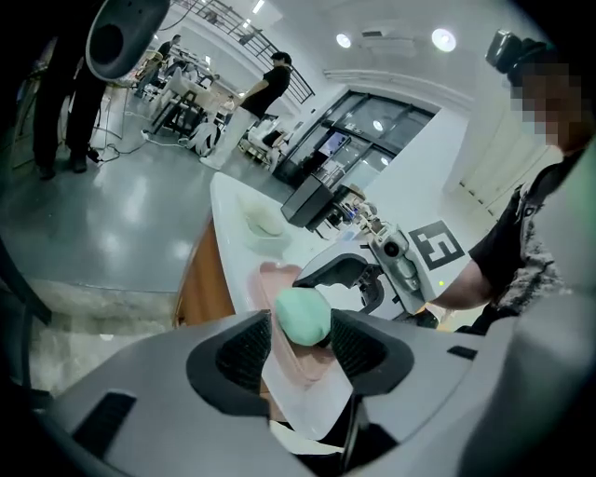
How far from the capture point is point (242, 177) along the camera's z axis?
2004 millimetres

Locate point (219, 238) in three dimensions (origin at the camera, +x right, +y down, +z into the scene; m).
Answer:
(-0.107, -0.003, 0.170)

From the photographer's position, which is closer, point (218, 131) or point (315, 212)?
point (315, 212)

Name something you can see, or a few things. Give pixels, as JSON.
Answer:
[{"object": "soap", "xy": [304, 315]}]

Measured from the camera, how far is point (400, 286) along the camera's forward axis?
0.135m

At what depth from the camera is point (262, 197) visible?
326 mm

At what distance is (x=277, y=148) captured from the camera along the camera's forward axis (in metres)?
4.092

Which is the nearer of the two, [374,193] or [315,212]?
[315,212]

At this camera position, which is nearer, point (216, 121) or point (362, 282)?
point (362, 282)

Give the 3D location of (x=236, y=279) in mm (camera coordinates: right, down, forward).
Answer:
(-71, 42, 143)

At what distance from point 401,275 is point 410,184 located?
118.95 inches

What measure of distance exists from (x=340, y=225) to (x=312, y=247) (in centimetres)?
22.1

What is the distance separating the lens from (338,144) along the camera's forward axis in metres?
3.552

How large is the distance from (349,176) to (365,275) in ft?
12.109

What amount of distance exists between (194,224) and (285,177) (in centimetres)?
391.4

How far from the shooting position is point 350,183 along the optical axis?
3236mm

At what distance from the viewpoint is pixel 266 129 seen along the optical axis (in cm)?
463.5

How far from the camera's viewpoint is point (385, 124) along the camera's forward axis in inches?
110.62
